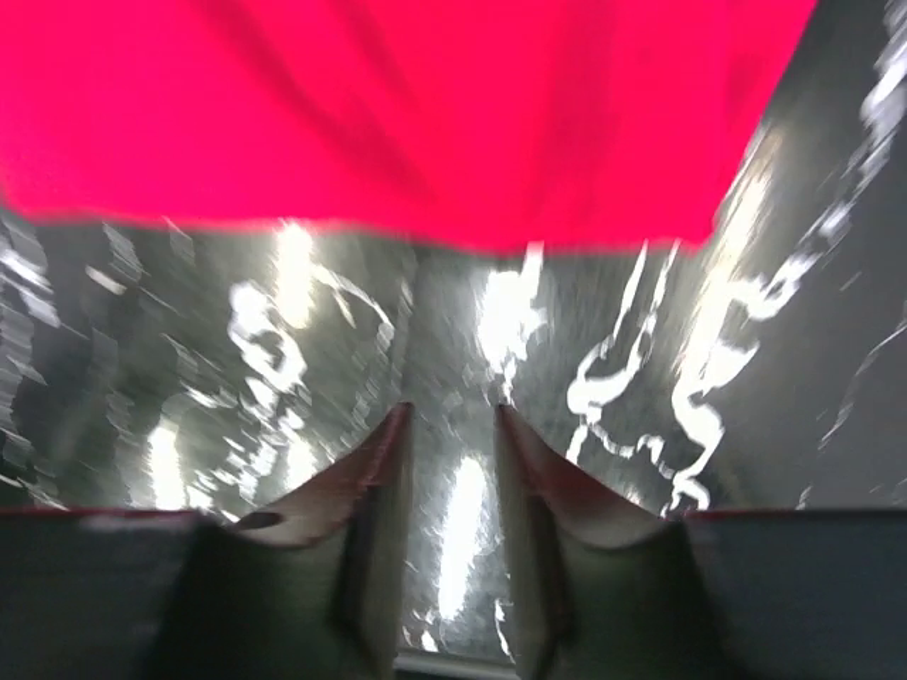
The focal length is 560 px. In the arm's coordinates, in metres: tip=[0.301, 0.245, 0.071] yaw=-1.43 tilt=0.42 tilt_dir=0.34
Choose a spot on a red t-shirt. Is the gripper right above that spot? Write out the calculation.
Red t-shirt: at (397, 114)
Going straight down, the gripper lands at: (469, 323)
Offset right in the picture ≈ -0.021 m
Offset up in the picture ≈ 0.073 m
Picture right, in the arm's axes = (cos(yaw), sin(yaw)) = (cos(-1.43), sin(-1.43)) = (0.140, -0.990)
Picture up, in the arm's axes = (-sin(yaw), cos(yaw)) = (0.990, 0.140)
Move = offset right × picture right + offset up × picture up = -0.021 × (0.140, -0.990) + 0.073 × (0.990, 0.140) = (0.069, 0.031) m
New position = tip + move = (0.301, 0.245) + (0.069, 0.031) = (0.370, 0.276) m
Length of the move = √(0.069² + 0.031²) = 0.076 m
Lined up (within 0.02 m)? 0.076 ≥ 0.02, so no
